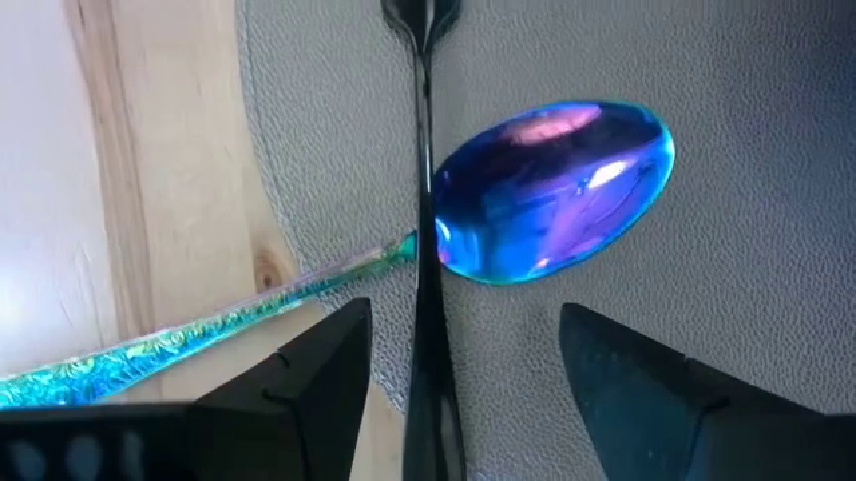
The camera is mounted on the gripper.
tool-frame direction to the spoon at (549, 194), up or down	up
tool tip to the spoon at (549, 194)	4 centimeters
